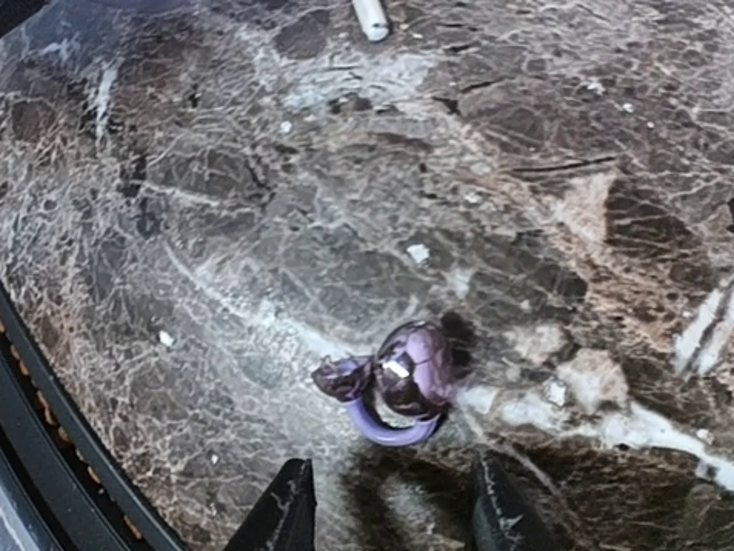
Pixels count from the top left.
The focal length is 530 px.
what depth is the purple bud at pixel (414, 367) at The depth is 91mm.
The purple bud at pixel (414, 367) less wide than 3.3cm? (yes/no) Yes.
